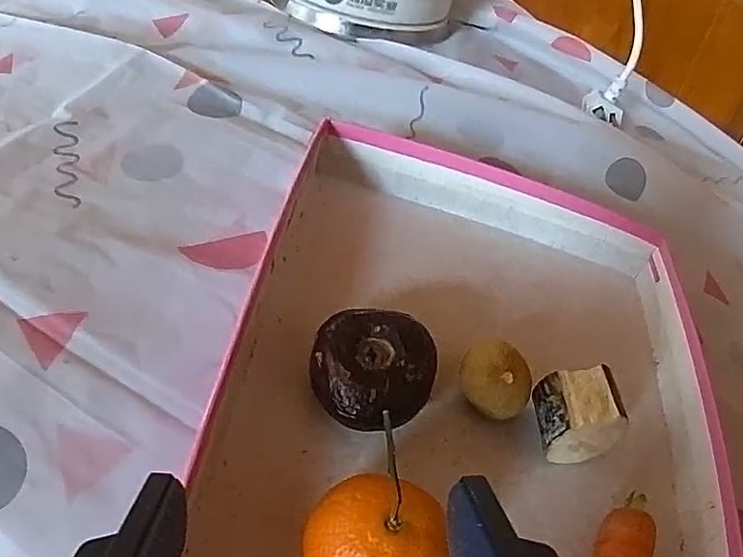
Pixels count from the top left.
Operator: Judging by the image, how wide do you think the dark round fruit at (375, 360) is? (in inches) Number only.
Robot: 1.6
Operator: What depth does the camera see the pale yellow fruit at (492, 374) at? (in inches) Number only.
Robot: 7.8
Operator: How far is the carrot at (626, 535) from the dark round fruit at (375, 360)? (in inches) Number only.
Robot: 4.1
